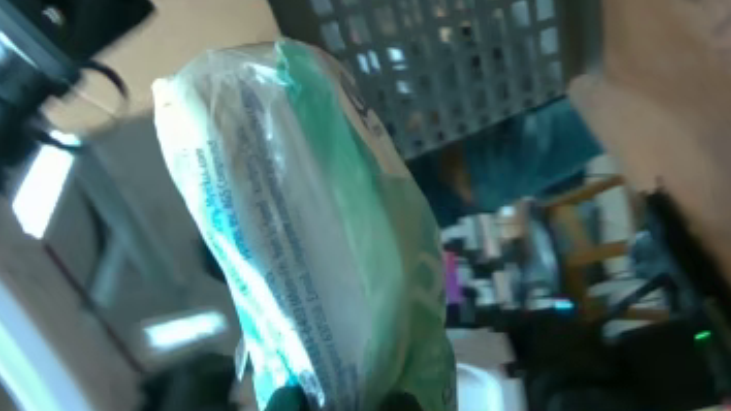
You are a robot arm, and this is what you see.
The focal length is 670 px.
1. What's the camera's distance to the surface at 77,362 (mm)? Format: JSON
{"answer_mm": 441}
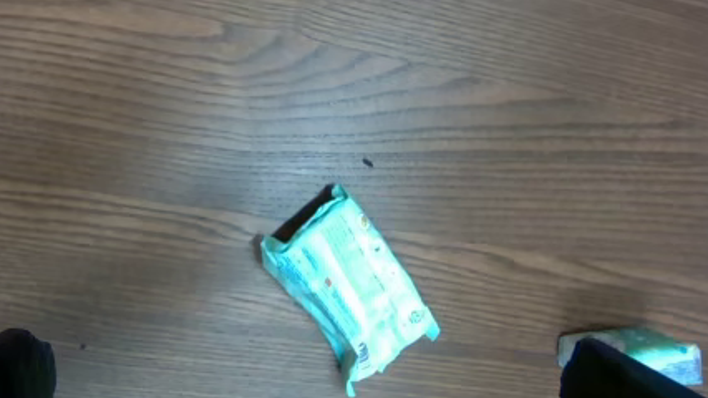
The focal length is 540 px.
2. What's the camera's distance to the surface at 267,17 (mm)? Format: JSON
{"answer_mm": 351}
